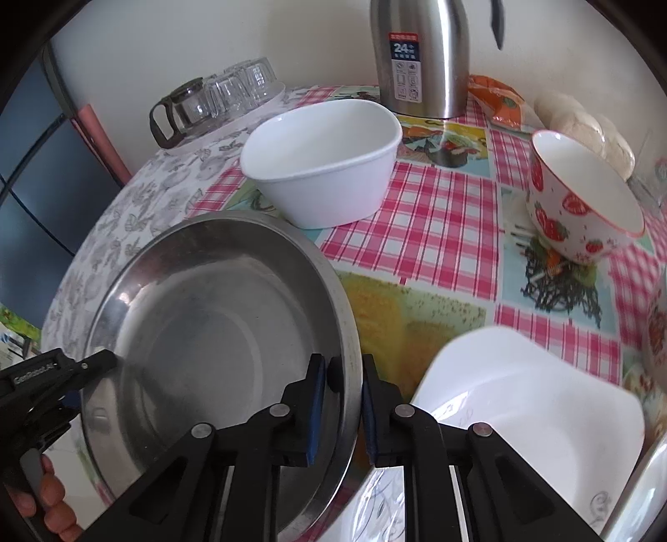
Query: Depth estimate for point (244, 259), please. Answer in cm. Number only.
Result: 17.2
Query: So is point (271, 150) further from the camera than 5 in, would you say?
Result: yes
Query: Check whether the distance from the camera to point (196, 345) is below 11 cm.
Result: no
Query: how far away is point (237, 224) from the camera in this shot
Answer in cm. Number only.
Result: 15.9
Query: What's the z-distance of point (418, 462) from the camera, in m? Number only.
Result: 0.053
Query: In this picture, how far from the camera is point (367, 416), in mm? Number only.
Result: 81
